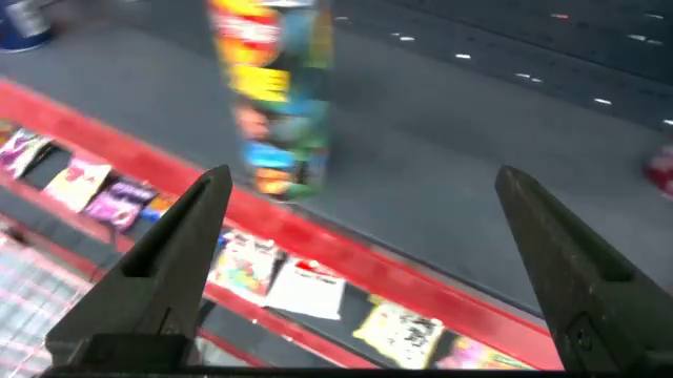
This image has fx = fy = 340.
true distance the spot at (130, 171) to the spot at (145, 137) (centimeters): 4.3
estimated 3D distance, the spot at (158, 116) to the spot at (592, 162) (centimeters): 46.4
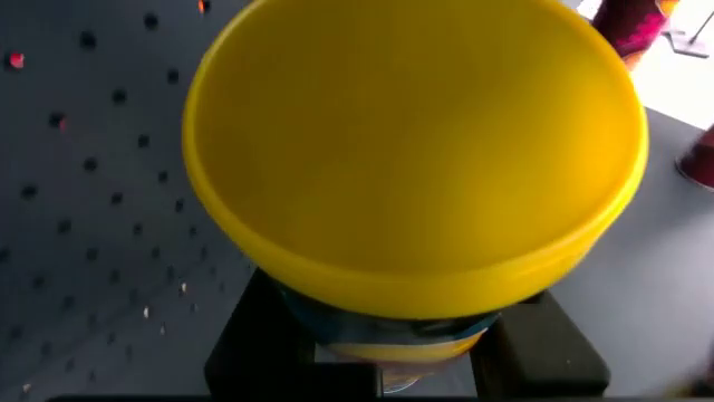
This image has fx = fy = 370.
true distance the spot at (145, 181) to the spot at (128, 189) (centimeters): 1.0
estimated 3D distance, the spot at (637, 54) to the spot at (671, 344) (centimeters): 27.4
